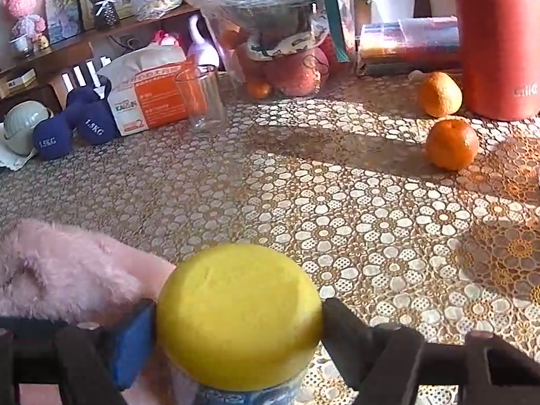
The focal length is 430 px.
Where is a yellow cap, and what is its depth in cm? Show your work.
Pixel: (238, 312)
Endpoints: (157, 317), (321, 317)
Span in pixels = 321 - 157 = 164 px
Physical span ≈ 5.1 cm
Distance from the camera = focal length × physical span / span in pixels = 430 × 5.1 / 164 = 13.4 cm
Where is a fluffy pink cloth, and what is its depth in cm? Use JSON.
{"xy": [42, 271], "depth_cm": 14.5}
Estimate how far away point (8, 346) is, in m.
0.080
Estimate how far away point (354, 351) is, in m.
0.103
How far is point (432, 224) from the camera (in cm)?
30.8
